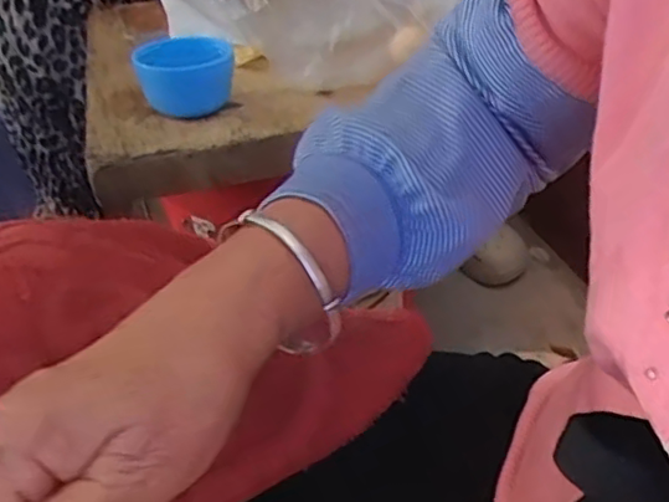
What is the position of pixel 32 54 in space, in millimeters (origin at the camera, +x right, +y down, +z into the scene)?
(-358, -234, 887)

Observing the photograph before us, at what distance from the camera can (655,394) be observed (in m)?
0.20

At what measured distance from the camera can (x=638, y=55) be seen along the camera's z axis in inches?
8.74

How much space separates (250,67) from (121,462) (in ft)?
1.73

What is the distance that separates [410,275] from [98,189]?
0.31 meters

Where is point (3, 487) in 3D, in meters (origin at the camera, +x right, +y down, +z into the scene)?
(-0.097, 0.069, 0.219)

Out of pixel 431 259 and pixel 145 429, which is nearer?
pixel 145 429

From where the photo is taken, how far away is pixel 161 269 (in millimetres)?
364

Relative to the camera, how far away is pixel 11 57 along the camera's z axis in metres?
0.89

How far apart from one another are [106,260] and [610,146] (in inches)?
9.09

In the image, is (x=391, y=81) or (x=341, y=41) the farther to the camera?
(x=341, y=41)

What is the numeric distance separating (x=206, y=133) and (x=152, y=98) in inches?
2.72

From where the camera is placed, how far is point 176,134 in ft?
1.89

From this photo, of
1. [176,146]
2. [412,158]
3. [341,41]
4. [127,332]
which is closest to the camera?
[127,332]

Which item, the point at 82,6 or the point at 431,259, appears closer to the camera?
the point at 431,259

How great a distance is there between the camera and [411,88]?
34.0 centimetres

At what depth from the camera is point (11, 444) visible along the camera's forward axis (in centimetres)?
22.3

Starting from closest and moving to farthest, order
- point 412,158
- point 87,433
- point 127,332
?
point 87,433, point 127,332, point 412,158

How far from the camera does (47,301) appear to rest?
328mm

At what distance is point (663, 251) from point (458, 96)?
14.9 cm

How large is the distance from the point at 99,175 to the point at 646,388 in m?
0.44

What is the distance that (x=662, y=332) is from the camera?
20.8cm

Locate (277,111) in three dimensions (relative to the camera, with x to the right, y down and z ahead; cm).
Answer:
(-4.7, -11.5, 60.8)
